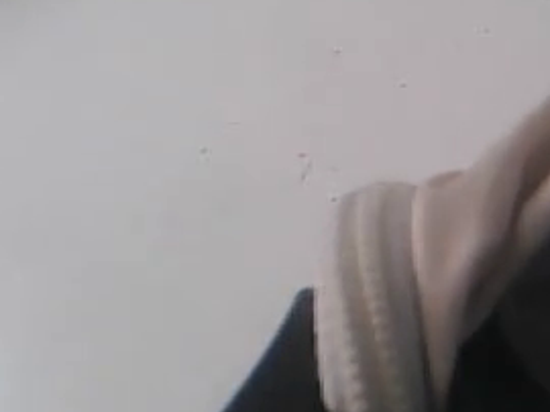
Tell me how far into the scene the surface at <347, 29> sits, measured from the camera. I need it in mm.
Looks like 518 mm.

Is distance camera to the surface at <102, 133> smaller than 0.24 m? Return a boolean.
false

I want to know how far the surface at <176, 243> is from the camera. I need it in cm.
It's 49.6 cm away.

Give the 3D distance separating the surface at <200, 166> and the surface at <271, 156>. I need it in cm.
Estimated: 4.0 cm.

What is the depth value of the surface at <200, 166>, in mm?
515 mm.

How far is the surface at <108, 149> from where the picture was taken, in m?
I'd estimate 0.550 m.

